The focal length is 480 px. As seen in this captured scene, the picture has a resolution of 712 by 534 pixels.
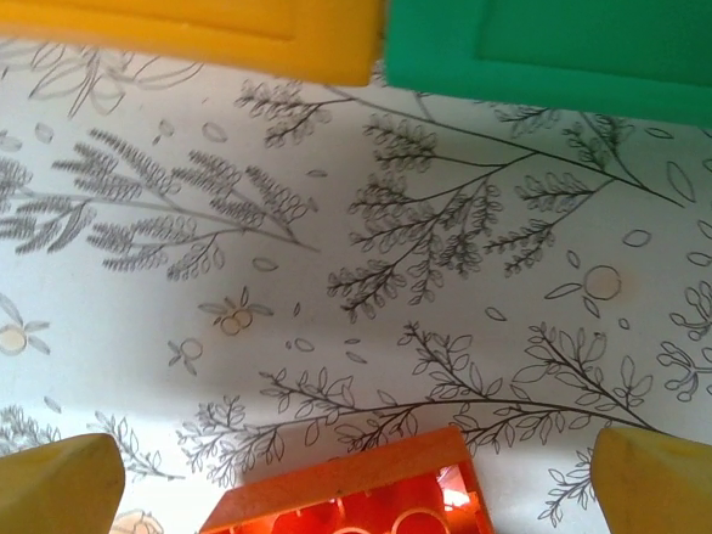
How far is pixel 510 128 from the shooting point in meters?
0.120

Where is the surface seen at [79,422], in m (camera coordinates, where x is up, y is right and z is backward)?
(-0.044, -0.077, -0.130)

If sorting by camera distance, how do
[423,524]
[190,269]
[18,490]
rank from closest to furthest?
[18,490] → [423,524] → [190,269]

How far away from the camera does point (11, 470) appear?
0.074 metres

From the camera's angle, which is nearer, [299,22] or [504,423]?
[299,22]

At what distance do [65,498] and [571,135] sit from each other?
0.131 meters

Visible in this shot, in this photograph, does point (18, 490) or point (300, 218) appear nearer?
point (18, 490)

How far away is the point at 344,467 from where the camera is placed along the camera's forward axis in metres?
0.119

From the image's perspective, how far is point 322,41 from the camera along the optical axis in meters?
0.087

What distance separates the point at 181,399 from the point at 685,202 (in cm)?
14.0

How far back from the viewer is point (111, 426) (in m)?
0.130

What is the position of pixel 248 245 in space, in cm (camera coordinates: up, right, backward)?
(0.6, -2.8, -12.5)

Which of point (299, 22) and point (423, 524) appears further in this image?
point (423, 524)

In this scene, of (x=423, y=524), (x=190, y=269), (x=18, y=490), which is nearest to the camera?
(x=18, y=490)

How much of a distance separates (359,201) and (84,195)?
0.075m

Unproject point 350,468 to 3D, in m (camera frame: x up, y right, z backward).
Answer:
(-0.051, -0.001, -0.118)

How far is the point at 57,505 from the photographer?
0.074 metres

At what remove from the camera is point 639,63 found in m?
0.082

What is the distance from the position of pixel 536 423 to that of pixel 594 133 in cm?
7.5

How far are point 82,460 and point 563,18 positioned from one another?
4.33 inches

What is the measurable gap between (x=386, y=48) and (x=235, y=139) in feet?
0.178

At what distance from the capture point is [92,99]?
0.414 ft

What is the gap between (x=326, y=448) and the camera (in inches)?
4.97
